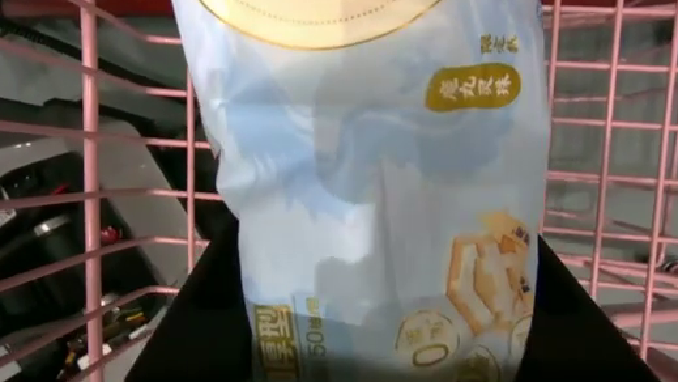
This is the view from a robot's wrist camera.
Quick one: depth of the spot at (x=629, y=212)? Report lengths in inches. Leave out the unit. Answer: 30.1
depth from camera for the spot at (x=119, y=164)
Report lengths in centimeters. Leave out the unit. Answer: 62.4
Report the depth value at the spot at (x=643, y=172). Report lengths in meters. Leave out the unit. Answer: 0.785
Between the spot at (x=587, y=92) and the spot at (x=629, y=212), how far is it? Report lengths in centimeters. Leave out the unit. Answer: 22.5
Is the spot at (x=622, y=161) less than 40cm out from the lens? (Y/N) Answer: N.
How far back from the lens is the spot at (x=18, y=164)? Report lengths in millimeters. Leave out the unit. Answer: 648
